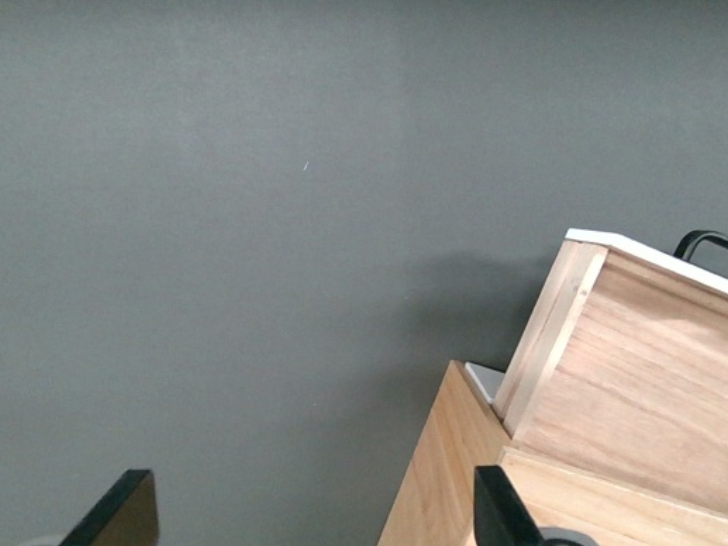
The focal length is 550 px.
> What's the z-distance of pixel x=614, y=522 from the camera? In cm, please. Round it.
39
> depth of pixel x=609, y=443
In cm, please. Round it.
47
> Work out how far pixel x=300, y=161 is from the camera's viewpoint. In cm, please. Round it.
55
> Guess how far pixel x=559, y=52 is from the lens. In cm, please. Round it.
54
> Quick check: how far is pixel x=609, y=443 from pixel x=614, y=522? In cm, please. Round it.
9
> How far is pixel x=104, y=246 from me, looking through this camera? In cm, please. Round it.
56
> Camera distance of pixel x=321, y=255? In cm, please. Round it.
56
> depth of pixel x=186, y=315
In cm, please. Round it.
57
